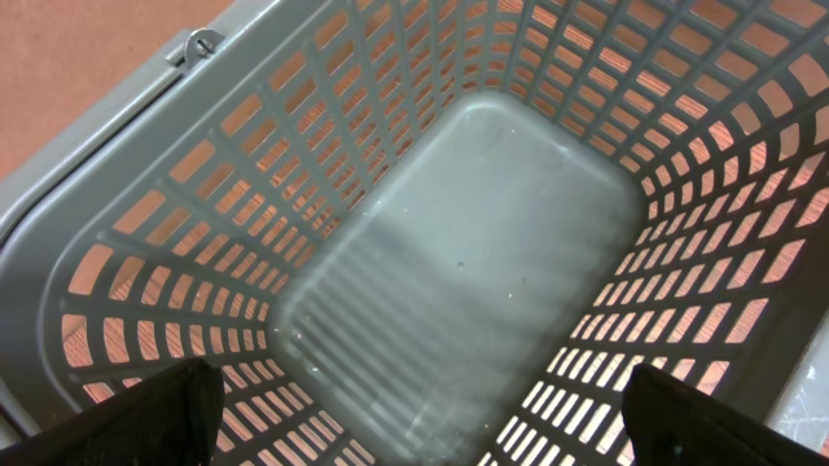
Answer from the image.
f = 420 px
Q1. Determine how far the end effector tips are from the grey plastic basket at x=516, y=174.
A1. approx. 0.373 m

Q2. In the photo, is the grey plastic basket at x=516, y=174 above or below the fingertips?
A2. above

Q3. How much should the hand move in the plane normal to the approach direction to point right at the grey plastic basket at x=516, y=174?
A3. 0.104 m right and 0.065 m down

